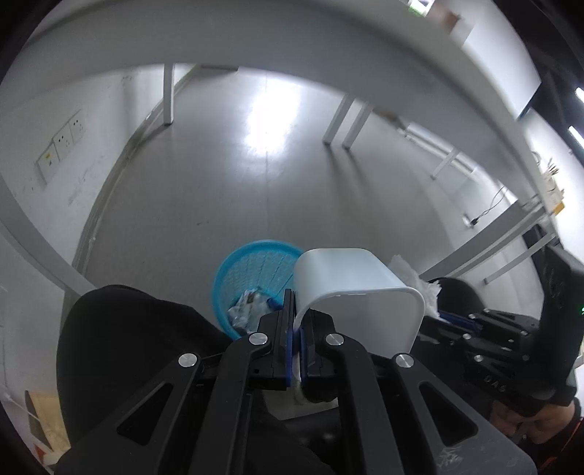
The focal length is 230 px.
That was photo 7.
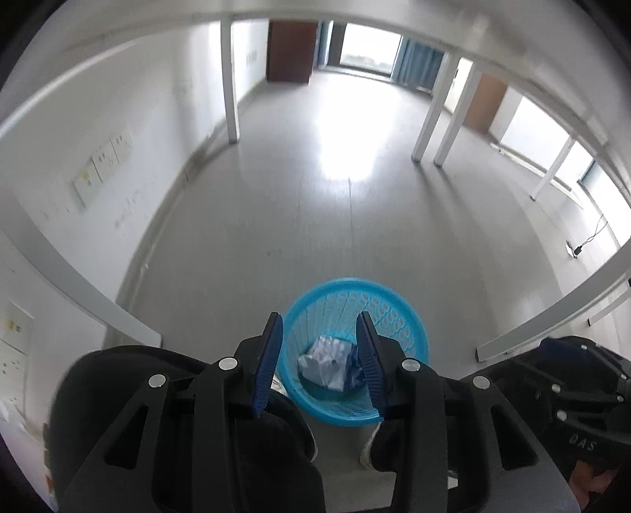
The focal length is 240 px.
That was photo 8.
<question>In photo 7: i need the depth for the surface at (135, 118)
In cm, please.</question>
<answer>80.0</answer>
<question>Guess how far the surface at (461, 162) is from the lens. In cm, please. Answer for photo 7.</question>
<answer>259.7</answer>
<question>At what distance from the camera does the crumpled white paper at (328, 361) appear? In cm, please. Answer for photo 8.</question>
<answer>57.0</answer>
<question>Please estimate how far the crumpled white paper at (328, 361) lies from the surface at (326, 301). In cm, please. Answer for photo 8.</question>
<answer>19.3</answer>
